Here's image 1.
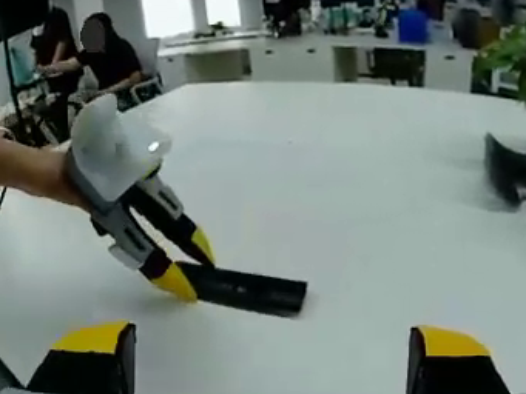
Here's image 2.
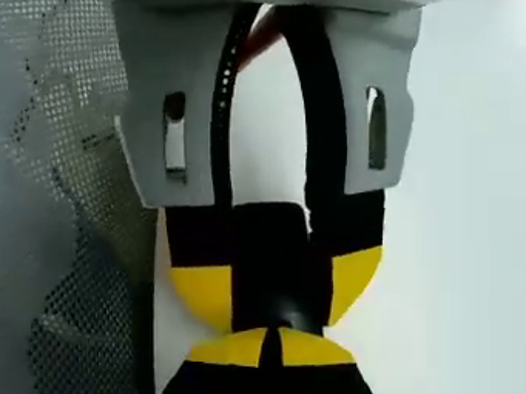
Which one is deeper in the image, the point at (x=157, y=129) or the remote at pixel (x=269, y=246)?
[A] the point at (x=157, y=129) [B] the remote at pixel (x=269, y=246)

B

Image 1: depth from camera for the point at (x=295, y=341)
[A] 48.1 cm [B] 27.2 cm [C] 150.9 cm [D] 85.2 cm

B

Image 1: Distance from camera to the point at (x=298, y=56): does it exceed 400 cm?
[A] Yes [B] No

B

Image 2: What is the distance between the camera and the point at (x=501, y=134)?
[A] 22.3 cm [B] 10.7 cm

A

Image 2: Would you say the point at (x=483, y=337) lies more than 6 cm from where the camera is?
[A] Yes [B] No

A

